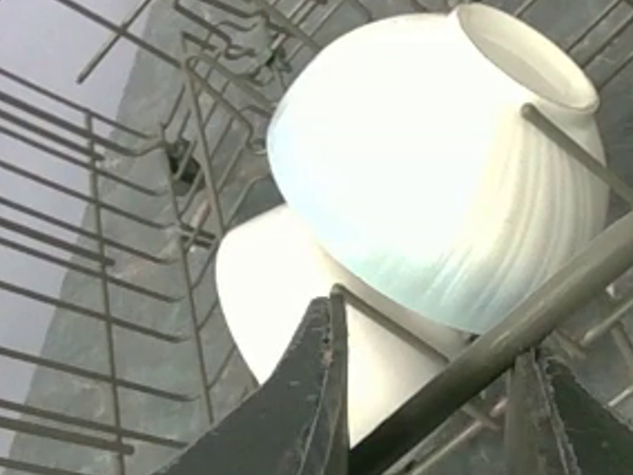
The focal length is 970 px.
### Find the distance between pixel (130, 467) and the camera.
23.8 inches

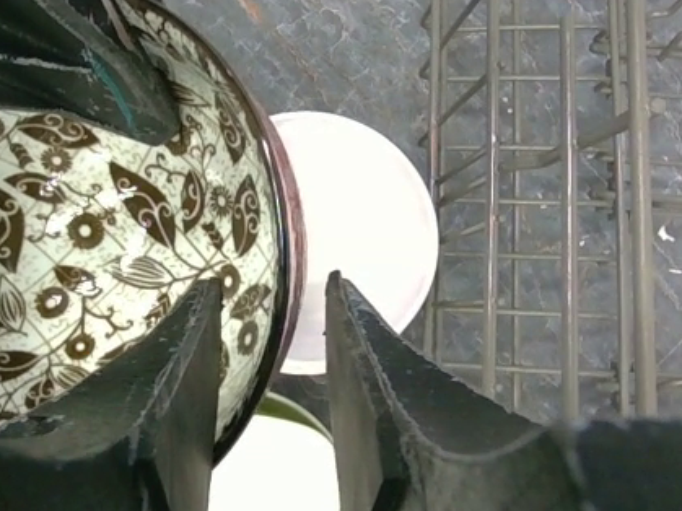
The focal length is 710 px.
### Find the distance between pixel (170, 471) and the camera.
3.2 inches

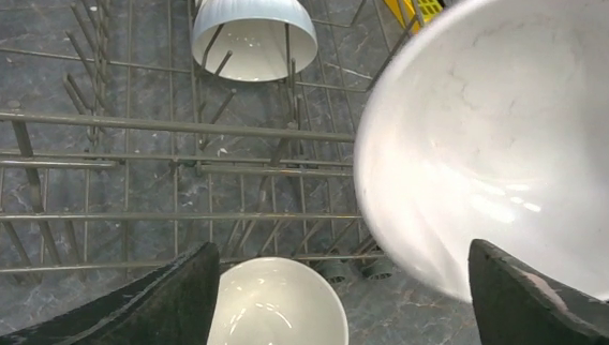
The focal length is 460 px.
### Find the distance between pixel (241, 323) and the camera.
15.0 inches

